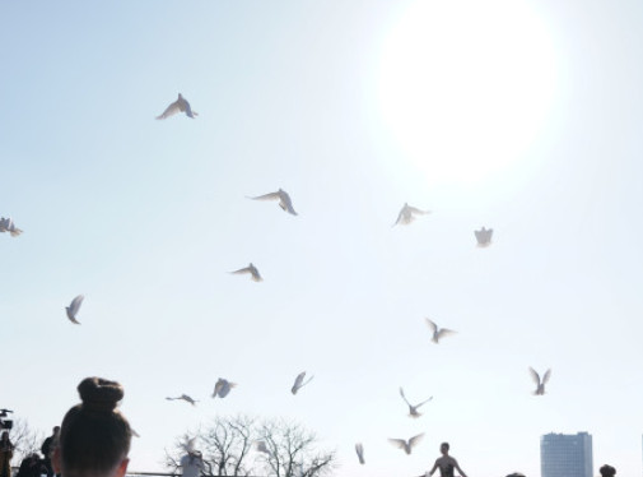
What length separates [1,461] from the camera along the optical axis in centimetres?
1664

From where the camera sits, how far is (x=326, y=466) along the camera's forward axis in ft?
224

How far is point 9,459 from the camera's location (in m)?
16.9

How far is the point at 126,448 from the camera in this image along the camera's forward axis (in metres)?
3.11

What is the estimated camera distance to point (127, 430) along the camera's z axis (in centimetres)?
314

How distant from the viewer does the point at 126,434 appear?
314cm
